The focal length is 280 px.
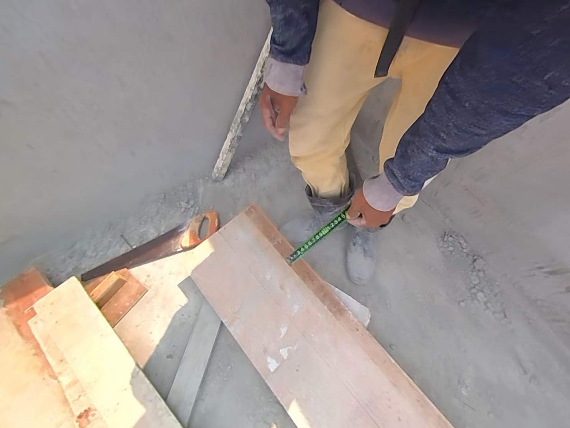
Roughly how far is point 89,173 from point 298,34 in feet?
2.412

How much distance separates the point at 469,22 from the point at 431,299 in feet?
2.630

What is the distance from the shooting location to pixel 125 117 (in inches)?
30.47

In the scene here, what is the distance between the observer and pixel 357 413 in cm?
69.9

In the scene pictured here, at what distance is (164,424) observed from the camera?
0.686m

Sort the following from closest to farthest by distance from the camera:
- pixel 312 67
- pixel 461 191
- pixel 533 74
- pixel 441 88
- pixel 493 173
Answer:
1. pixel 533 74
2. pixel 441 88
3. pixel 312 67
4. pixel 493 173
5. pixel 461 191

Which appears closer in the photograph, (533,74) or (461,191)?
(533,74)

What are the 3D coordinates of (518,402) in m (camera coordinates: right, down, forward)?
(0.682, 0.550, 0.805)

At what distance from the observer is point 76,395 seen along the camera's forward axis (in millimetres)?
710

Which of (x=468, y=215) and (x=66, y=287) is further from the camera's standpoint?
(x=468, y=215)

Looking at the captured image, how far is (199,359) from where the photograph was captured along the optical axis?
80.6cm

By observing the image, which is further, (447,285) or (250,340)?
(447,285)

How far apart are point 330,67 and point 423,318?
0.803 m

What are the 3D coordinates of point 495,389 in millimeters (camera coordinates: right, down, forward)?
(624, 517, 816)

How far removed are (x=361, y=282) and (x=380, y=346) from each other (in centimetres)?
20.1

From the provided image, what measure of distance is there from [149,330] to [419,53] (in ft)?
3.260

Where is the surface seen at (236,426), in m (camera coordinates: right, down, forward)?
(-0.134, 0.590, 0.767)

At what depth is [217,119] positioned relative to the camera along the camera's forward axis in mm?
985

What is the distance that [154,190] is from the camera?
3.453 ft

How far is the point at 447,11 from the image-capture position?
1.233 feet

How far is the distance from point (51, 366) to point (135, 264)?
33.6cm

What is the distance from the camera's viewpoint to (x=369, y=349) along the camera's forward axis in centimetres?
75.5

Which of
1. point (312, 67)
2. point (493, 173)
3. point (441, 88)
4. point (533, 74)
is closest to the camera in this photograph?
point (533, 74)
